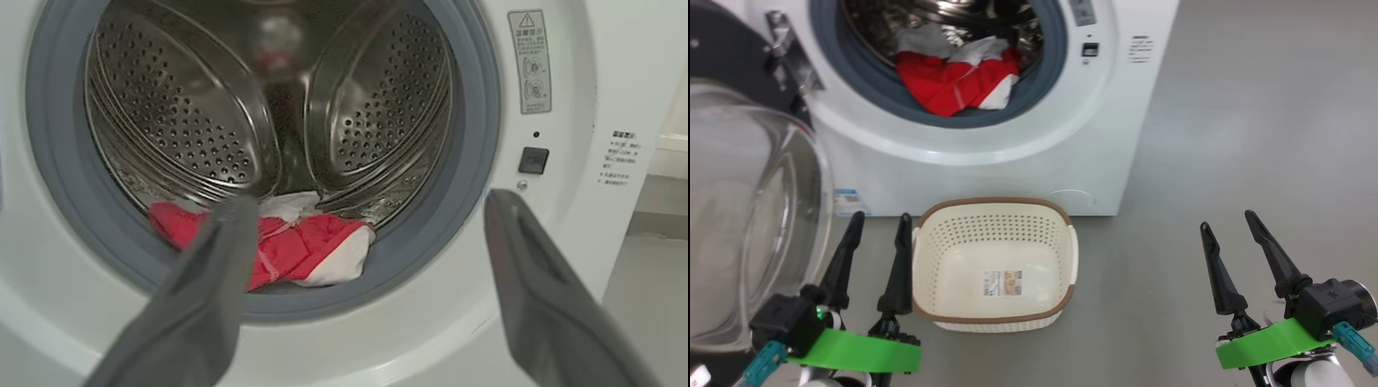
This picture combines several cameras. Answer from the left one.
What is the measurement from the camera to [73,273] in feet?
1.482

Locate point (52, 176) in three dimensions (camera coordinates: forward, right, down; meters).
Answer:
(0.415, -0.205, -0.012)

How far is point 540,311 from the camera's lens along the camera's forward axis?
0.077 meters

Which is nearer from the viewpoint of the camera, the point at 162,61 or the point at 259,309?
the point at 259,309

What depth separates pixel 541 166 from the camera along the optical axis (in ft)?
1.490

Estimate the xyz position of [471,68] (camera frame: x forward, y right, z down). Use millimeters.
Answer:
(410, 94, -92)

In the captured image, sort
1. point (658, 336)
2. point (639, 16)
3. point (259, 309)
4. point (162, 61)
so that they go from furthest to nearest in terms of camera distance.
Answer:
point (658, 336) → point (162, 61) → point (259, 309) → point (639, 16)

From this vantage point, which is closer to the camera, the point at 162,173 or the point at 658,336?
the point at 162,173

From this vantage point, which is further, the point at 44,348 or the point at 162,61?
the point at 162,61

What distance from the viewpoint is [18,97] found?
391mm

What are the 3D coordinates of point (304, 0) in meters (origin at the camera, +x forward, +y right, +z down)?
(0.719, -0.051, -0.246)

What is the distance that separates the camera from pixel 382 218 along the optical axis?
0.520 meters

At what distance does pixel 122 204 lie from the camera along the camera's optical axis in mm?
486

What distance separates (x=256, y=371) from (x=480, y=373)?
0.199 m

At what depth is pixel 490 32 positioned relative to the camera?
406mm

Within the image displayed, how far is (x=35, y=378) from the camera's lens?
0.465 metres

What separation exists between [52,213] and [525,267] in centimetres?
41.9

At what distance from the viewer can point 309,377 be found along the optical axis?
0.520m

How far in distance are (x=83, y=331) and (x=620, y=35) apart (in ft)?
1.550

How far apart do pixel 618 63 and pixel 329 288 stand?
29.1 centimetres

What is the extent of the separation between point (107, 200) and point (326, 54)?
1.264 feet

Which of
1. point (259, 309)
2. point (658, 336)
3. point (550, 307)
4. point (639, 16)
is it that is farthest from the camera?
point (658, 336)

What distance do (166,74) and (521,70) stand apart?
51.1cm
